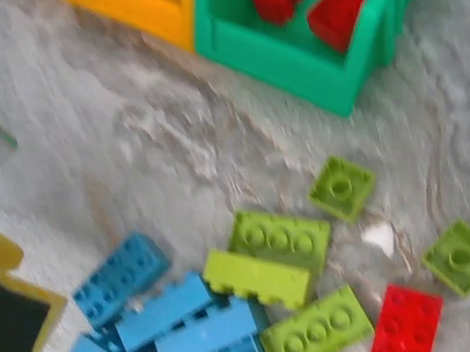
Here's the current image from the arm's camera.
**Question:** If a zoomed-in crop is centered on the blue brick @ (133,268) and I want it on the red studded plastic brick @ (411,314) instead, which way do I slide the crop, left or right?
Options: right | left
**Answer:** right

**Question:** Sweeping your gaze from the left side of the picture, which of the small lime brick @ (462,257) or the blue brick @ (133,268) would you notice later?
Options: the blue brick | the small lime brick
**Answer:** the small lime brick

